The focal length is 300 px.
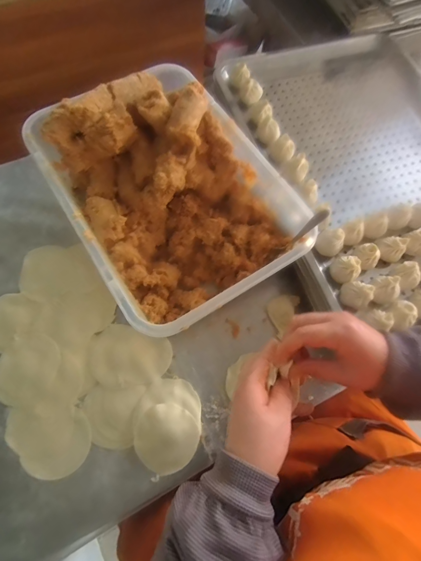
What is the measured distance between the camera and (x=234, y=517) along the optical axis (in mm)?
229

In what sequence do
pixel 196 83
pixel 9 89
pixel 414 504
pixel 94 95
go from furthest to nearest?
1. pixel 9 89
2. pixel 196 83
3. pixel 94 95
4. pixel 414 504

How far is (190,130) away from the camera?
1.394ft

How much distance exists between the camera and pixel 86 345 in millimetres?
447

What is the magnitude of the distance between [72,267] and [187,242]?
0.19 m

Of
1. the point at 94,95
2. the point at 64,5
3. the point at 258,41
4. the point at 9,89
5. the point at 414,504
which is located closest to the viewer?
the point at 414,504

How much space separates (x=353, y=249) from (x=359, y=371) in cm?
22.6

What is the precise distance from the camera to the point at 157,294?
46.2 cm

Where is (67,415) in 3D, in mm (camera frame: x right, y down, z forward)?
(-195, 184, 414)

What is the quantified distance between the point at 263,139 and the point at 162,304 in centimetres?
33.0

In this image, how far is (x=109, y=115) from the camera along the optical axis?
0.42 meters

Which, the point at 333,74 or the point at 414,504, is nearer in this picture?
the point at 414,504

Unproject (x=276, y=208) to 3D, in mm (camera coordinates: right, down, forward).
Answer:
(97, -106, 448)

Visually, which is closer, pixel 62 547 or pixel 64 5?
pixel 62 547

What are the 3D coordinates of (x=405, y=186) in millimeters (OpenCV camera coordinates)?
(338, -163, 526)

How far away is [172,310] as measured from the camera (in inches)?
18.36

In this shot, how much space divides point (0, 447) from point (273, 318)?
16.29 inches

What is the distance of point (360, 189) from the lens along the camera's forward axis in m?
0.51

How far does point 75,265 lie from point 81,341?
12.3 centimetres

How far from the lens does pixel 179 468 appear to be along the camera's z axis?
393 millimetres

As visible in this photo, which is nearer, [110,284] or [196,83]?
[110,284]

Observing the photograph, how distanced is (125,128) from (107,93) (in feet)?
0.17

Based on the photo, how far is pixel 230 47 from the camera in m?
1.44
